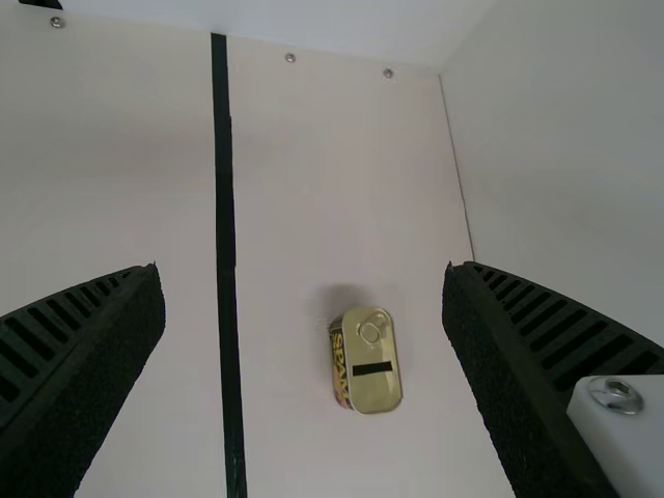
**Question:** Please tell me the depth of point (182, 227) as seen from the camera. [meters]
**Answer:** 0.417

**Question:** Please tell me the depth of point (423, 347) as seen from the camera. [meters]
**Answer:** 0.470

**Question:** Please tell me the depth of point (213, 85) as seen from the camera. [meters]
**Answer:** 0.473

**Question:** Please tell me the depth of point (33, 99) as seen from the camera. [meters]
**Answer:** 0.405

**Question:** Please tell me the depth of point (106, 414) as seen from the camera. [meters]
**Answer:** 0.083

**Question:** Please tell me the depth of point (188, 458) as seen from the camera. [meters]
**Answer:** 0.362

